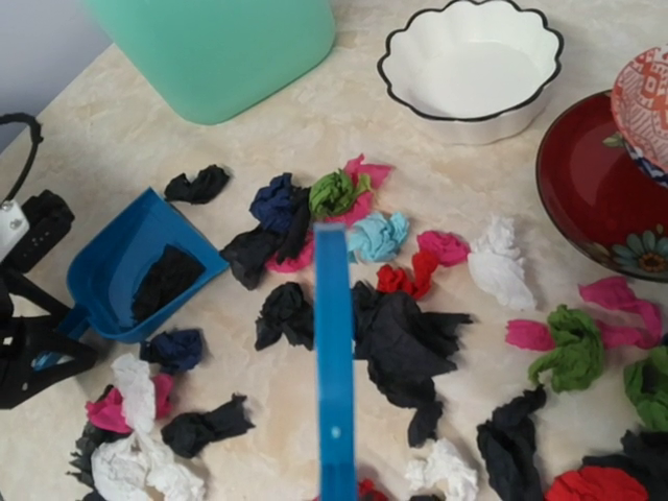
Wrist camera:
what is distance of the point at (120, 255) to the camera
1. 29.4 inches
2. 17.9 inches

2

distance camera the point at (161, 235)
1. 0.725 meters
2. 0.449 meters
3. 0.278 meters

2

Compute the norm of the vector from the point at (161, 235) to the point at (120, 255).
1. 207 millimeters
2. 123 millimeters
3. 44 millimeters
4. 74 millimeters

3

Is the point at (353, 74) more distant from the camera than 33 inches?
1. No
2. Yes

1

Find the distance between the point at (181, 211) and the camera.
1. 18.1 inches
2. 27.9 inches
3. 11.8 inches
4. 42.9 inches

1

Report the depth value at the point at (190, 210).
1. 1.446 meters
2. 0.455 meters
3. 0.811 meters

2

